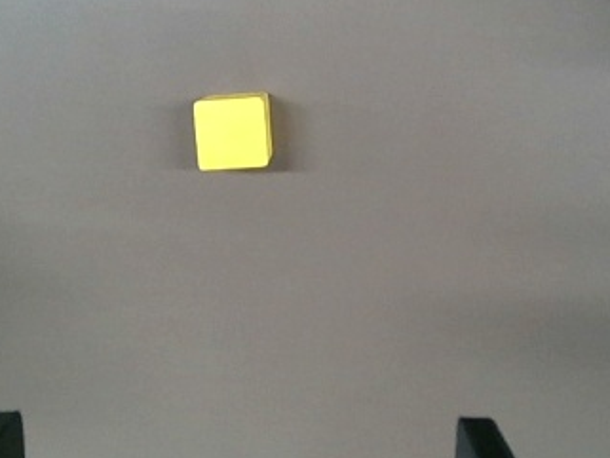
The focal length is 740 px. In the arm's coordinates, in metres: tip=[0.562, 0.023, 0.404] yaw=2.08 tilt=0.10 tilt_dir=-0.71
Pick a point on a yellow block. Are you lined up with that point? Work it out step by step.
Yellow block: pixel (234, 135)
Spot straight below the gripper: (324, 167)
Offset right in the picture ≈ -0.060 m
Offset up in the picture ≈ 0.029 m
Picture right, in the arm's axes = (cos(yaw), sin(yaw)) = (cos(2.08), sin(2.08)) = (-0.487, 0.873)
Picture up, in the arm's axes = (-sin(yaw), cos(yaw)) = (-0.873, -0.487)
Move = offset right × picture right + offset up × picture up = -0.060 × (-0.487, 0.873) + 0.029 × (-0.873, -0.487) = (0.004, -0.067) m
New position = tip + move = (0.562, 0.023) + (0.004, -0.067) = (0.566, -0.044) m
Distance to move = √(0.004² + (-0.067)²) = 0.067 m
Lined up (within 0.02 m)? 0.067 ≥ 0.02, so no
